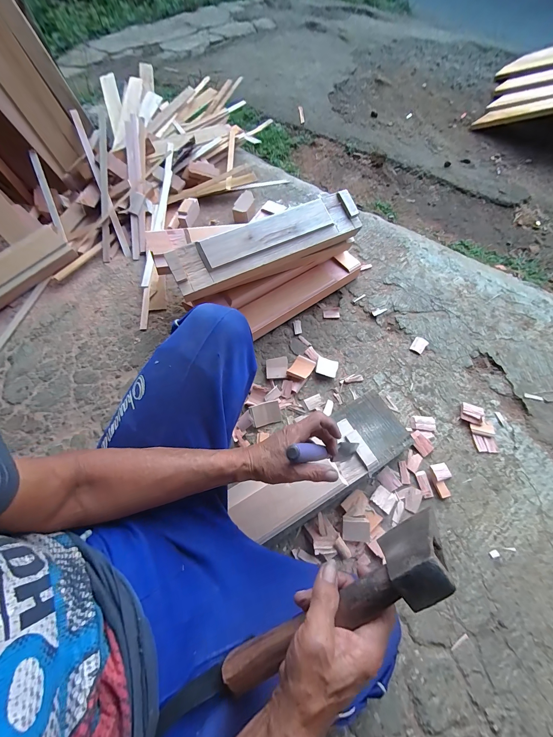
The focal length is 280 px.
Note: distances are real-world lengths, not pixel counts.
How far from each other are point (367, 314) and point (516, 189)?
1.079 meters

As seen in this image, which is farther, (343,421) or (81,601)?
(343,421)

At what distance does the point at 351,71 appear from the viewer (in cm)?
184.1

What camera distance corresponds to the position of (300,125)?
146.4 cm

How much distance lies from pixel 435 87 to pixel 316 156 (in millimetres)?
1191

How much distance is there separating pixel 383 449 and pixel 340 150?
4.849 ft

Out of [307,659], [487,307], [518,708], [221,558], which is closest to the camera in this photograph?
[307,659]

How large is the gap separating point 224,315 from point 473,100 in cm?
236.9

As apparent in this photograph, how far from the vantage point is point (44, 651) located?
0.653 ft

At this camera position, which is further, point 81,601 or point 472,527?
point 472,527

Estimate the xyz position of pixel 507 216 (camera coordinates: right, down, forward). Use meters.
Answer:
(0.945, -0.623, 1.138)

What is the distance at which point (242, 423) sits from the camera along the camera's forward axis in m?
0.685

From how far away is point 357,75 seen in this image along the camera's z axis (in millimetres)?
1823

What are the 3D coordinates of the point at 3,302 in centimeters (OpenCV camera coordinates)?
(-83.1, -20.2, 84.6)

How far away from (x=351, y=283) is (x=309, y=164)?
845 mm

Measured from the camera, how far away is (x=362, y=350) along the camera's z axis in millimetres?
785

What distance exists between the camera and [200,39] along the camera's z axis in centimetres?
186.9

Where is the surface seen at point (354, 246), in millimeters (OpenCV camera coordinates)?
(266, -415, 949)

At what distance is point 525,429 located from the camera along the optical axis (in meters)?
0.674

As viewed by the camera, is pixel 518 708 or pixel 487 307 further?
pixel 487 307

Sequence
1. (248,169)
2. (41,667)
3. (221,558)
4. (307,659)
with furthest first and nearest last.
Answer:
(248,169), (221,558), (307,659), (41,667)

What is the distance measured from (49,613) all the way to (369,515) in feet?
1.790

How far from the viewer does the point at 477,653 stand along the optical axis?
1.661 feet
